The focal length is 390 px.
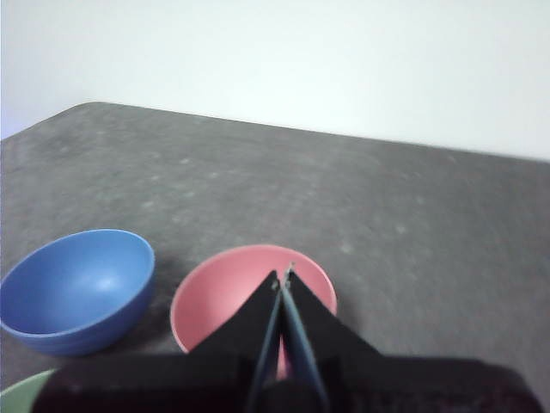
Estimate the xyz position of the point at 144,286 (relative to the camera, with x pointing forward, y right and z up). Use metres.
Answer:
(0.376, -0.133, -0.078)

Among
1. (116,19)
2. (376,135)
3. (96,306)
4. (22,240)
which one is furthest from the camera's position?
(116,19)

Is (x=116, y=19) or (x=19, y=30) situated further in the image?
(x=19, y=30)

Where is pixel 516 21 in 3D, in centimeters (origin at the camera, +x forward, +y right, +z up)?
(60.2, 36.5, 28.6)

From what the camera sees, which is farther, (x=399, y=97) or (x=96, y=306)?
(x=399, y=97)

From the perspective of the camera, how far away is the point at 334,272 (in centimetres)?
48.3

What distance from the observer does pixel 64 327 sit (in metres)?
0.41

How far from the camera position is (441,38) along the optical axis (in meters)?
0.65

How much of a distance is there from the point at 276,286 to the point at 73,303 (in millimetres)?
404

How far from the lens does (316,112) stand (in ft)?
2.64

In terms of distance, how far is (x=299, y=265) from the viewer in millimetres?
404

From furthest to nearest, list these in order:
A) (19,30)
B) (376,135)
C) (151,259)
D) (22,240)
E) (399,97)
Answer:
(19,30)
(376,135)
(399,97)
(22,240)
(151,259)

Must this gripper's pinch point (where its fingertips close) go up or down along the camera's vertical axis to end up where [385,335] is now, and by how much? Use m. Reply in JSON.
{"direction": "down", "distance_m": 0.110}

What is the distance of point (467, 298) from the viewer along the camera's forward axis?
0.44 metres

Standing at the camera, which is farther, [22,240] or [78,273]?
[22,240]

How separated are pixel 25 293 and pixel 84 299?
0.06m

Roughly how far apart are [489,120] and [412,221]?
288 millimetres

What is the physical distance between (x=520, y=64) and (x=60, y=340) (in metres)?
0.74

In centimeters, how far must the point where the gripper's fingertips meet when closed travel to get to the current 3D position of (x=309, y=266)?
26.6

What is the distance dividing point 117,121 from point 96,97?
171 mm

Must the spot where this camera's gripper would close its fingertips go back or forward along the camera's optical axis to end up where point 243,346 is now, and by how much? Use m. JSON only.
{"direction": "back", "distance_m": 0.052}

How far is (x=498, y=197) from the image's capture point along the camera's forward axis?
599mm

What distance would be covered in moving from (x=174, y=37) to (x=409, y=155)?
548 mm

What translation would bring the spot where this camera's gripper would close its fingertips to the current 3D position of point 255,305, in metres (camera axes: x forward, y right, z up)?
(-0.032, -0.007, 0.000)

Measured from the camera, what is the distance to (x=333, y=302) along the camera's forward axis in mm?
354

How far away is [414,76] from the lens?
2.295 feet

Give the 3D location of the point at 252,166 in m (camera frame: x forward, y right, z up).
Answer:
(0.703, -0.054, 0.071)
